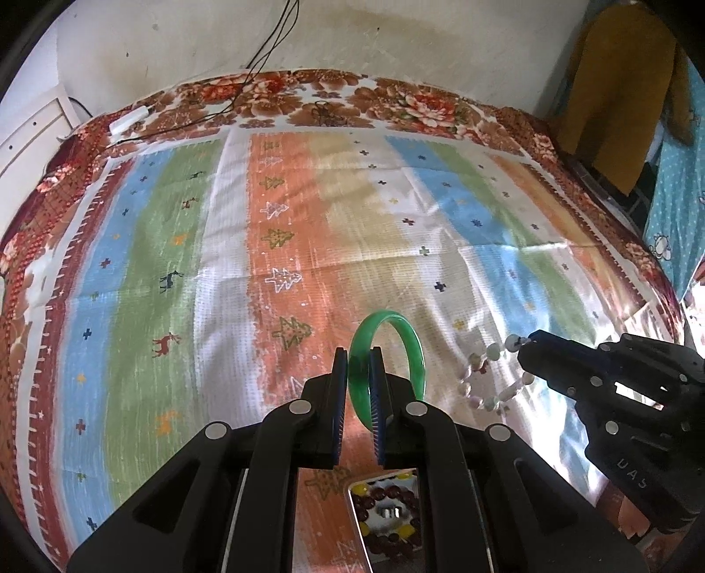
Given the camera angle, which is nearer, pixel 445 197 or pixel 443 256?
pixel 443 256

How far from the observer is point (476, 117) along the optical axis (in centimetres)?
75.9

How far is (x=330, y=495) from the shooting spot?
183 millimetres

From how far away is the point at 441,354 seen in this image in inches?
11.16

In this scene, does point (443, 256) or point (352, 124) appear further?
point (352, 124)

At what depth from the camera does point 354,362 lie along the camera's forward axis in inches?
4.73

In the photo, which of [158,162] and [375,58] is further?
[375,58]

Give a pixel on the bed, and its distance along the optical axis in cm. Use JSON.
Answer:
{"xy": [308, 220], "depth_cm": 37.0}

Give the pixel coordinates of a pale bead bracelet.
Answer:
(489, 375)

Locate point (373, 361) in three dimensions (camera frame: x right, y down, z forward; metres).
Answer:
(0.007, 0.029, 0.110)

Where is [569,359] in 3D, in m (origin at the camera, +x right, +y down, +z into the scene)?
(0.104, 0.034, 0.100)

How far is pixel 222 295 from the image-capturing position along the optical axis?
278 mm

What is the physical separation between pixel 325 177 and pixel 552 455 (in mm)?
534

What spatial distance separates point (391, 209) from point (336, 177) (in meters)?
0.118

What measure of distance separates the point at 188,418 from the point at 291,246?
238 millimetres

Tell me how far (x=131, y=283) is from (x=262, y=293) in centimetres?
18.7

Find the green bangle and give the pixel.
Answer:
(414, 352)

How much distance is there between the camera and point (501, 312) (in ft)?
1.078

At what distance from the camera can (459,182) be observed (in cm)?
52.0

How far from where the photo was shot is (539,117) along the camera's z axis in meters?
0.914
